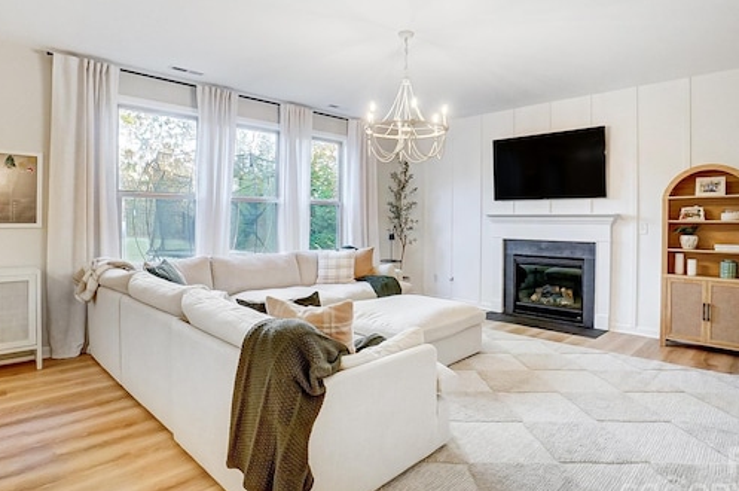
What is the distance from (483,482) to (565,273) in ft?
12.3

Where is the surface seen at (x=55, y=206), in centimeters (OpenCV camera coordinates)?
(-271, -36, 411)

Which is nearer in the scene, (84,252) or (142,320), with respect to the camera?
(142,320)

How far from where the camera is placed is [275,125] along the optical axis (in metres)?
5.51

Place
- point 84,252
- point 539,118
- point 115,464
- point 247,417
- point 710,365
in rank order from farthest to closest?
point 539,118
point 84,252
point 710,365
point 115,464
point 247,417

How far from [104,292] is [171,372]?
1.54 m

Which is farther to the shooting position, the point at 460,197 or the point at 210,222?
the point at 460,197

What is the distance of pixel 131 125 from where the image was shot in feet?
15.2

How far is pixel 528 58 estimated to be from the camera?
3757mm

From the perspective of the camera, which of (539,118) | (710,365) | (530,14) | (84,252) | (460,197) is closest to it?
(530,14)

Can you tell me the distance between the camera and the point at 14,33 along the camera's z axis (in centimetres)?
369

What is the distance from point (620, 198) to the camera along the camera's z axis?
473 cm

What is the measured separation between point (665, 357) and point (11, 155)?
19.4ft

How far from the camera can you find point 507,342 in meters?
4.35

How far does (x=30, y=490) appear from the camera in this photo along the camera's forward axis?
2258mm

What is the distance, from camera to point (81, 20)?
333cm

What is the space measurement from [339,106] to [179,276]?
116 inches

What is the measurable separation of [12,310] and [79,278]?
482 millimetres

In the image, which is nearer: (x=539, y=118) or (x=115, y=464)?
(x=115, y=464)

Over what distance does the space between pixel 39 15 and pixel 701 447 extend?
5092 millimetres

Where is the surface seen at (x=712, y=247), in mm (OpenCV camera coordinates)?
(3380, 21, 4109)

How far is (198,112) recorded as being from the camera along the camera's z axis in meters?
4.86

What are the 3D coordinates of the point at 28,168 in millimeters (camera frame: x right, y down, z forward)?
(-2913, -675, 4057)
